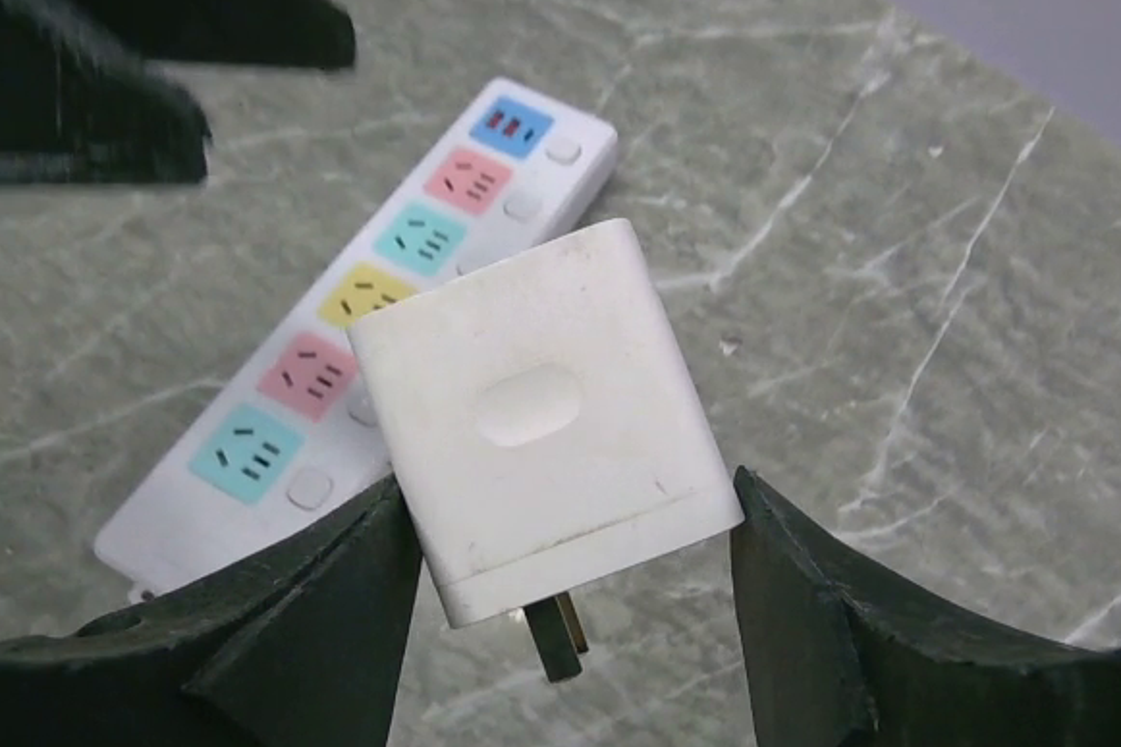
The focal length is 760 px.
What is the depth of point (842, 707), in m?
0.076
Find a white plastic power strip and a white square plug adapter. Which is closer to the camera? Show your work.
White plastic power strip: pixel (274, 414), depth: about 31.6 cm
White square plug adapter: pixel (539, 419), depth: about 12.5 cm
Compare the depths: 12.5 < 31.6
Closer to the camera: white square plug adapter
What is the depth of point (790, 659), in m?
0.098
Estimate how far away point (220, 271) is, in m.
0.381
